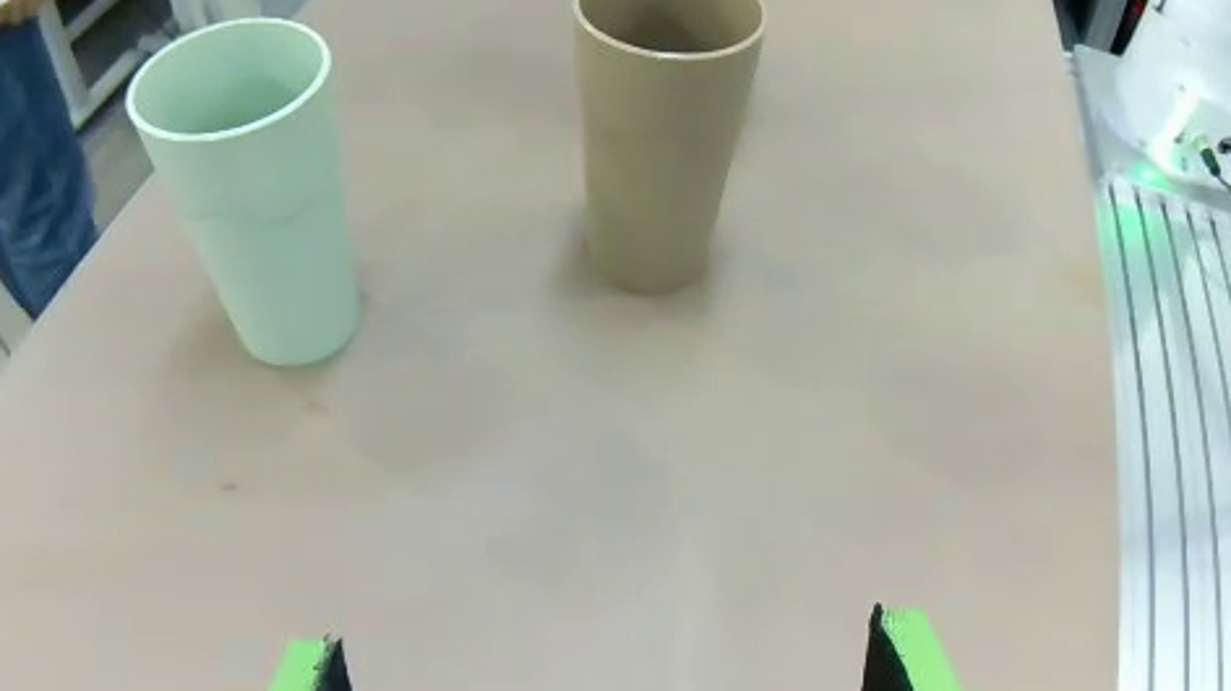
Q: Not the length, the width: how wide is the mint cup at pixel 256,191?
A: approx. 7.4 cm
